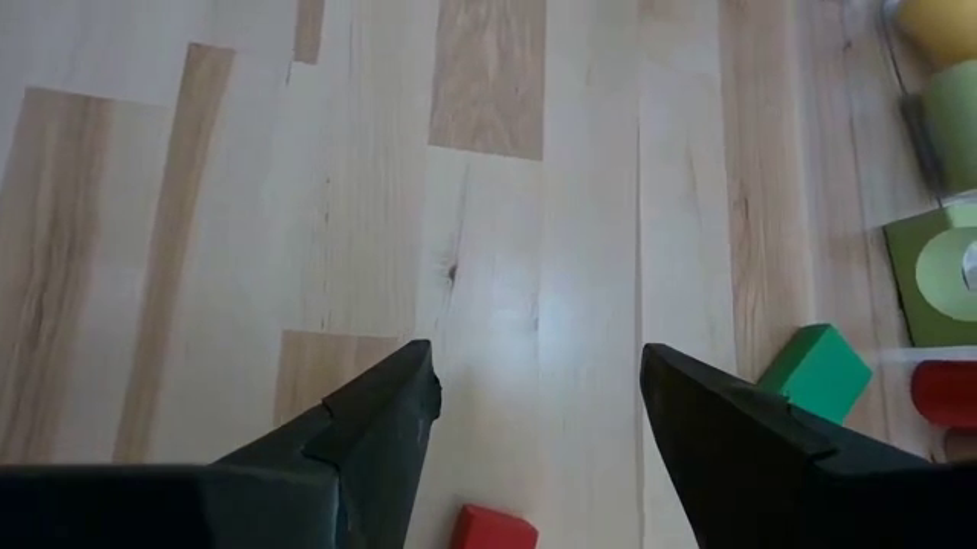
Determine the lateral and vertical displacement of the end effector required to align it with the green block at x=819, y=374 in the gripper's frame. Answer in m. You'd move 0.117 m to the right and 0.050 m down.
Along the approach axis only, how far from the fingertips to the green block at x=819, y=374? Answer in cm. Estimated 7.5 cm.
